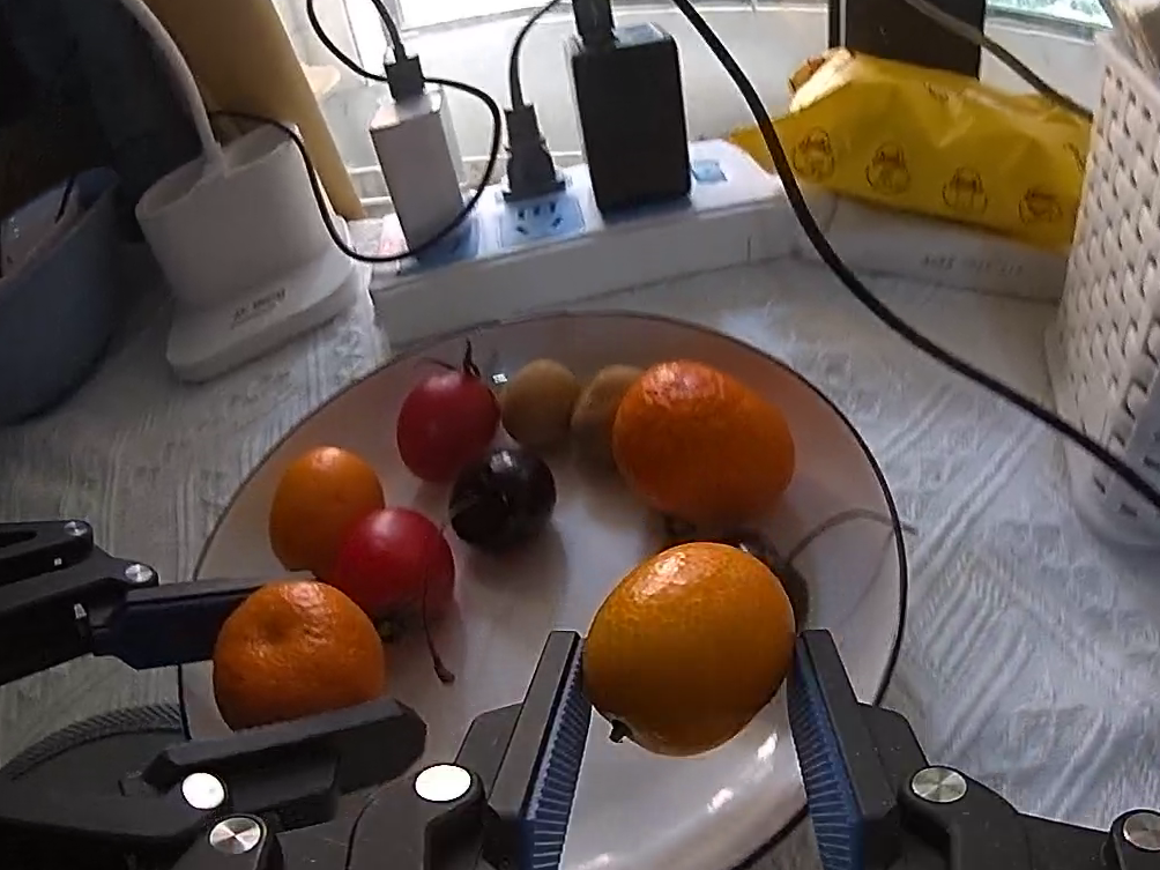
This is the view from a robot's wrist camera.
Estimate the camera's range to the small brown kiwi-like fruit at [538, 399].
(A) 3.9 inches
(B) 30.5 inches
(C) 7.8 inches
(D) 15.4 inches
C
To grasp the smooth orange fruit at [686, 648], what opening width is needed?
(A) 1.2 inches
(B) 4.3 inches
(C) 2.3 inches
A
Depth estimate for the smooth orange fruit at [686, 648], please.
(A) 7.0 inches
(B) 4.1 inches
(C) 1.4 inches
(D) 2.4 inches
B
